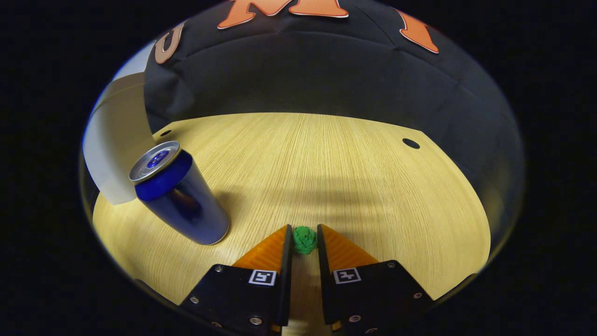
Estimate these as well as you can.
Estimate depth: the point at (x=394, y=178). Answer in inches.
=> 8
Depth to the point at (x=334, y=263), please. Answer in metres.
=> 0.08
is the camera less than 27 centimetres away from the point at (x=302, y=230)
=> yes
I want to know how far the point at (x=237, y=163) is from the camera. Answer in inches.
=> 10
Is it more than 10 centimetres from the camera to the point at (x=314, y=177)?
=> yes
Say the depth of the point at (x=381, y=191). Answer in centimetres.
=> 20
